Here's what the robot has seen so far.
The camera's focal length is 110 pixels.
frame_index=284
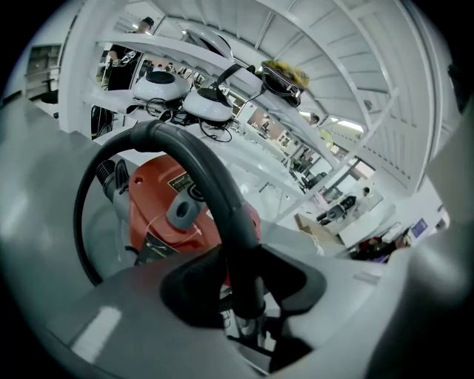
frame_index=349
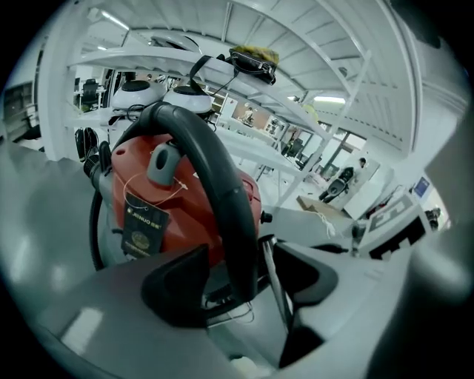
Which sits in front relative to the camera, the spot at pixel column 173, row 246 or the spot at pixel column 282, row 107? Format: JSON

{"answer": "spot at pixel column 173, row 246"}

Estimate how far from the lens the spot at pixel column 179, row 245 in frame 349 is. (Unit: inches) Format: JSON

{"answer_in": 4.4}

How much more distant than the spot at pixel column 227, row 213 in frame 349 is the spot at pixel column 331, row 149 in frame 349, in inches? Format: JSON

{"answer_in": 129.3}

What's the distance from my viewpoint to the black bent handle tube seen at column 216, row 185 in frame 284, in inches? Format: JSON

{"answer_in": 3.4}

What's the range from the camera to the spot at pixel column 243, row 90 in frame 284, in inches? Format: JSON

{"answer_in": 31.1}

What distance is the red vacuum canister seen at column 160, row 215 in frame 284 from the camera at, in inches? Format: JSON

{"answer_in": 4.6}

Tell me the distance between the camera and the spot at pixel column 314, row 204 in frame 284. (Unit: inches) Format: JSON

{"answer_in": 139.5}

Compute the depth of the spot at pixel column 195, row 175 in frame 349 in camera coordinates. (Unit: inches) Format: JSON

{"answer_in": 5.8}

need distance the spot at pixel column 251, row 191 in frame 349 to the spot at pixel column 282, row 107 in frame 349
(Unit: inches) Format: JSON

{"answer_in": 30.7}

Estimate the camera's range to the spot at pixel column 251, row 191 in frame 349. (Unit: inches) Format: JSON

{"answer_in": 7.5}

